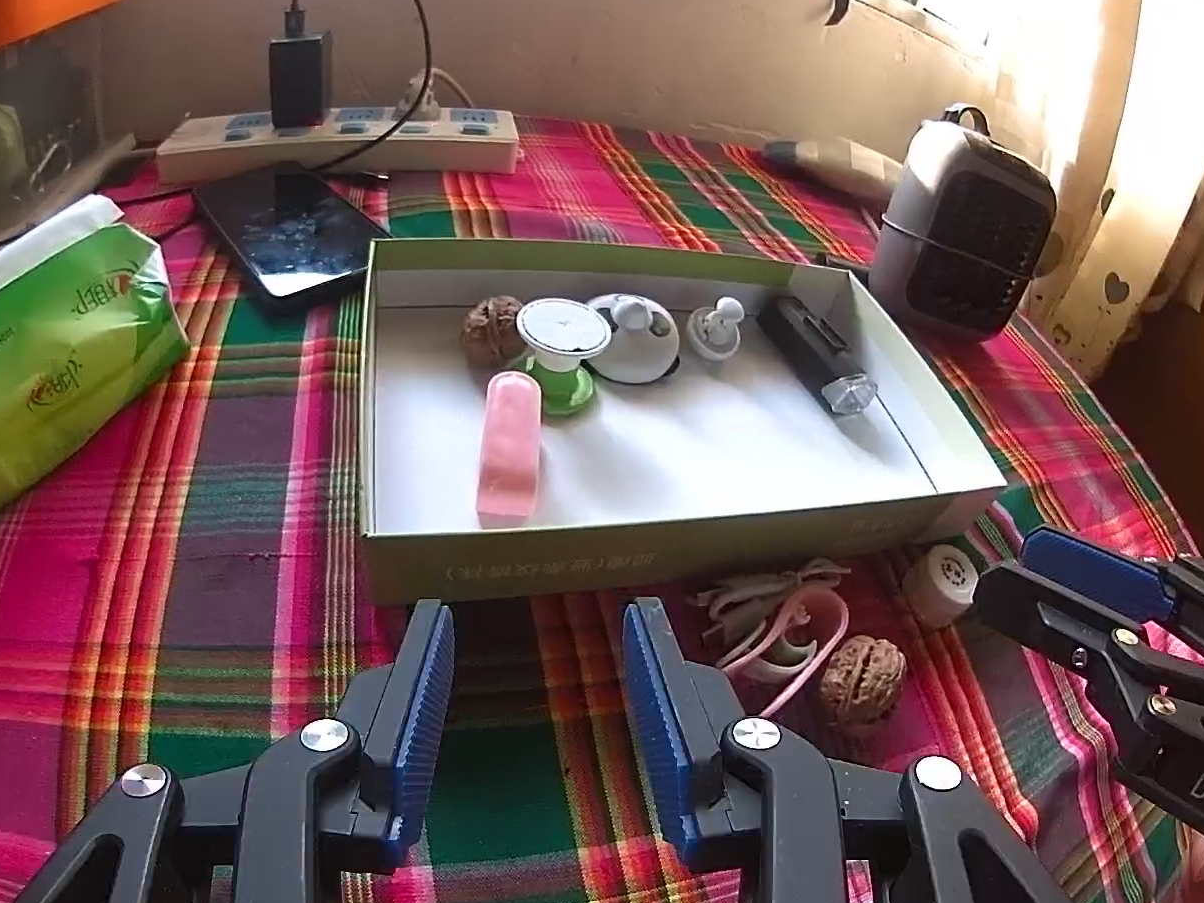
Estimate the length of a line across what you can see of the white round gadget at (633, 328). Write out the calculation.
Real size ≈ 3.7 cm
Endpoints: (633, 294), (635, 385)
Size in the image = √((635 - 633)² + (385 - 294)²) = 91 px
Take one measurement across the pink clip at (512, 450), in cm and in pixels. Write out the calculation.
Real size ≈ 1.8 cm
Endpoints: (480, 448), (541, 453)
Size in the image = √((541 - 480)² + (453 - 448)²) = 61 px
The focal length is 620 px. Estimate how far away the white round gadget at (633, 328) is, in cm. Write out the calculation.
Distance from the camera = focal length × real size / size in the image = 620 × 3.7 / 91 = 25.2 cm
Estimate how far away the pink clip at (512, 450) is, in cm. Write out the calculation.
Distance from the camera = focal length × real size / size in the image = 620 × 1.8 / 61 = 18.3 cm
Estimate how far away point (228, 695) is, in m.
0.146
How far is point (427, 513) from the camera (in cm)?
19.3
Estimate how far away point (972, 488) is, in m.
0.190
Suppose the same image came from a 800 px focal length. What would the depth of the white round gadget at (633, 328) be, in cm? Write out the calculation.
Distance from the camera = focal length × real size / size in the image = 800 × 3.7 / 91 = 32.5 cm
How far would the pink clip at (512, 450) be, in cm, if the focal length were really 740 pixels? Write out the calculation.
Distance from the camera = focal length × real size / size in the image = 740 × 1.8 / 61 = 21.8 cm
